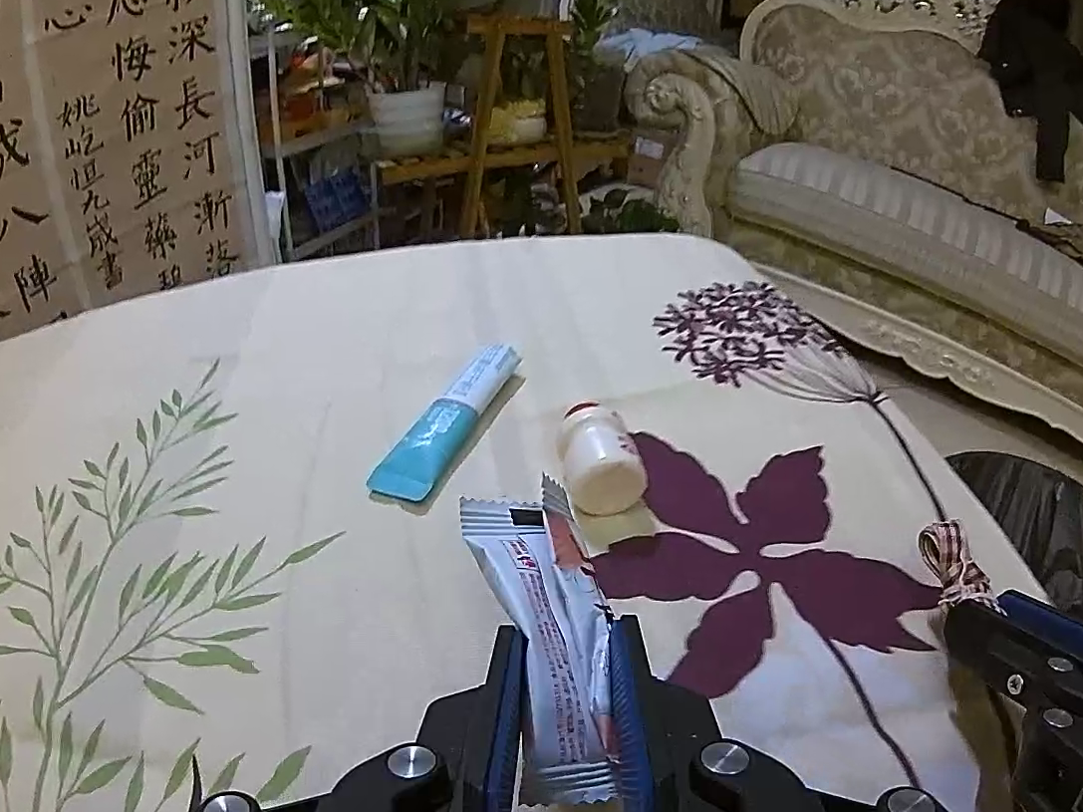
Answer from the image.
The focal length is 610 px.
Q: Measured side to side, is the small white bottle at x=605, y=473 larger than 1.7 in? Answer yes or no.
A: No.
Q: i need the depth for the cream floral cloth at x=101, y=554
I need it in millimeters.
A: Roughly 181 mm from the viewpoint.
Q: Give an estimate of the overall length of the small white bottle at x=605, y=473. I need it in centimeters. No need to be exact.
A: Maybe 4 cm.
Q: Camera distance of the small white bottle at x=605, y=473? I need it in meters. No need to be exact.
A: Roughly 0.20 m from the viewpoint.
